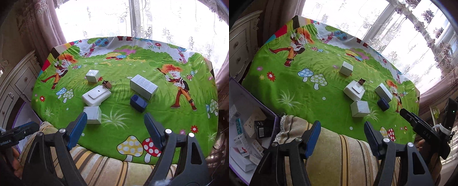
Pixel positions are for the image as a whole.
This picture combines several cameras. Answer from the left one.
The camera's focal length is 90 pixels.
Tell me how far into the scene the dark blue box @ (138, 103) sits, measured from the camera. 0.231 meters
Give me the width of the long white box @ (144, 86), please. 0.054 meters
